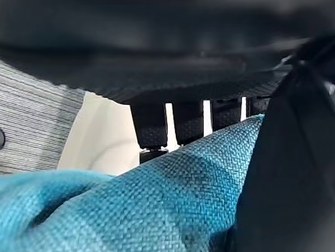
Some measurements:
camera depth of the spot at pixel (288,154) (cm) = 6.1
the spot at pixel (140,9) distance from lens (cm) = 5.3
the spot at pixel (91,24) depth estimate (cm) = 5.7
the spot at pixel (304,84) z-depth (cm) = 5.8
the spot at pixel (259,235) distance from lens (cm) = 7.1
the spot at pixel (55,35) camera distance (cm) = 6.0
